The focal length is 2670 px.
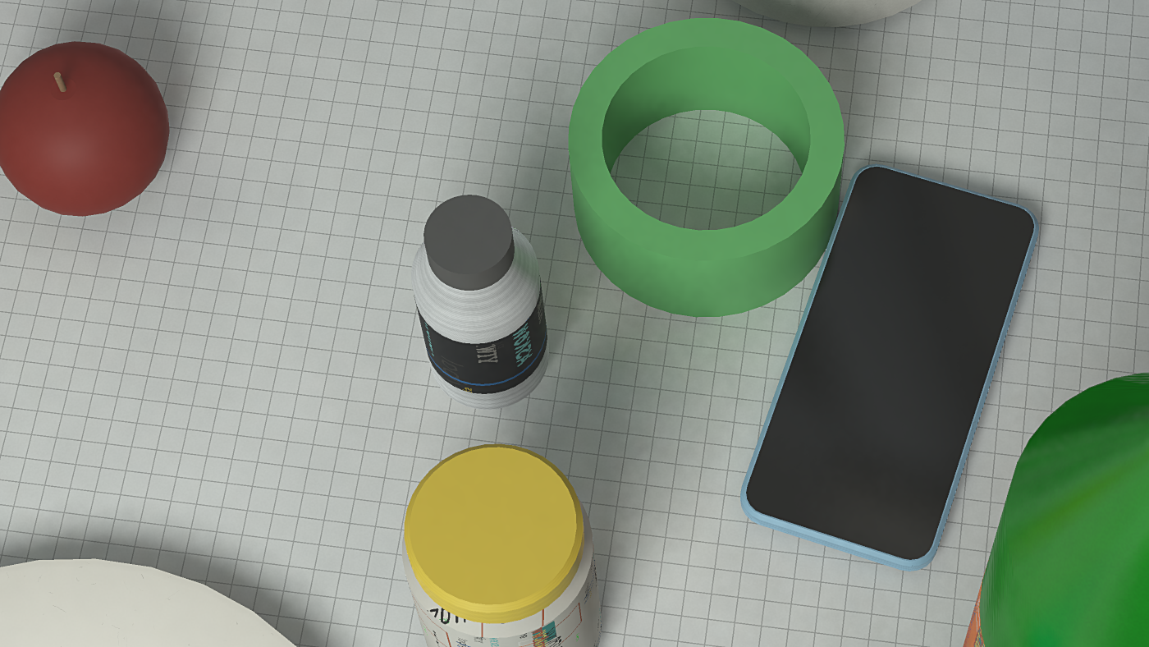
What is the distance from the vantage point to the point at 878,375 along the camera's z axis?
974mm

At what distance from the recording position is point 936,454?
960 millimetres

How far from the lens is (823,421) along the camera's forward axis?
96.8 cm

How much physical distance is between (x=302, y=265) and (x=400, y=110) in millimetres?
75

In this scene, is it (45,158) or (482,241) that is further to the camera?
(45,158)

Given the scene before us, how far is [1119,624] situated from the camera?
0.685 metres

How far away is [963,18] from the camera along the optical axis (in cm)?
104.4

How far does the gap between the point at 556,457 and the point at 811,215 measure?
0.128m

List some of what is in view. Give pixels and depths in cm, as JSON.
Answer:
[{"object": "phone", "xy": [890, 367], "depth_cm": 97.5}, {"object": "jar", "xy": [501, 553], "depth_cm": 84.7}]

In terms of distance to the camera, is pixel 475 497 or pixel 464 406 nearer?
pixel 475 497

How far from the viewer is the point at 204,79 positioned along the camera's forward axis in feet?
3.438

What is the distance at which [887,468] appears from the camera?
95.9 cm

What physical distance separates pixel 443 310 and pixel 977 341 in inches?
7.93

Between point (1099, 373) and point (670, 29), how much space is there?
202mm

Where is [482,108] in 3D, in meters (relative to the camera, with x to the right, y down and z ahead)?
(-0.036, -0.083, 1.037)

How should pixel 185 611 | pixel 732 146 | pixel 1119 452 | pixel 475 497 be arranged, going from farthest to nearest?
pixel 732 146 > pixel 185 611 > pixel 475 497 > pixel 1119 452

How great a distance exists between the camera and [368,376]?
39.05 inches

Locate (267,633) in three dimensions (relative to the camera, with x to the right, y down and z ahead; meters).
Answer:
(-0.107, 0.108, 0.934)
